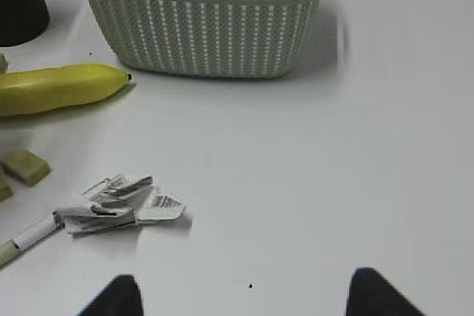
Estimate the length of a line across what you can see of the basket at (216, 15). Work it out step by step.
Actual size ≈ 18.4 cm
Opposite edges: (95, 15), (311, 15)
Apparent size = 311 - 95 = 216 px
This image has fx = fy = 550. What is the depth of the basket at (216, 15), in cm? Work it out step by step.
Distance = focal length * actual size / apparent size = 550 * 18.4 / 216 = 46.9 cm
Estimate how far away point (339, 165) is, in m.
0.447
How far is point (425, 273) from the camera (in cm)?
38.5
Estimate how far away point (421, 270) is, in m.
0.386
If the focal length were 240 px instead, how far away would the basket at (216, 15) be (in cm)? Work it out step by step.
Distance = focal length * actual size / apparent size = 240 * 18.4 / 216 = 20.4 cm
